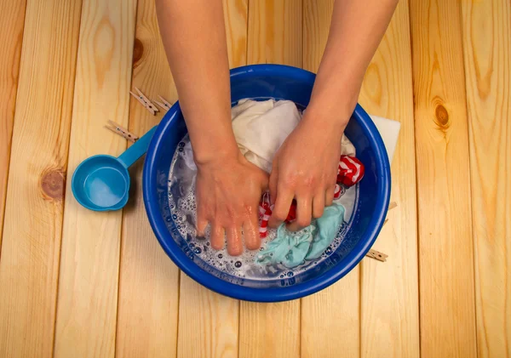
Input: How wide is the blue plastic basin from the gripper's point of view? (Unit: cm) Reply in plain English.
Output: Just about 31.6 cm.
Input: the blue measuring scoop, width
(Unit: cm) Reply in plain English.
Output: 8.4 cm, roughly.
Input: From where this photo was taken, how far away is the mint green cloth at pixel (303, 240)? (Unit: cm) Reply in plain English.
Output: Depth: 85.2 cm.
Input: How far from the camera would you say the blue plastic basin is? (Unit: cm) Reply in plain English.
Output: Its depth is about 84.3 cm.
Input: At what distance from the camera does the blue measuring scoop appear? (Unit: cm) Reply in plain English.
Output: About 90.9 cm from the camera.
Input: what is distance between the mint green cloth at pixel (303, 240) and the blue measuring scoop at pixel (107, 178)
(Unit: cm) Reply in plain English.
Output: That's roughly 29.8 cm.
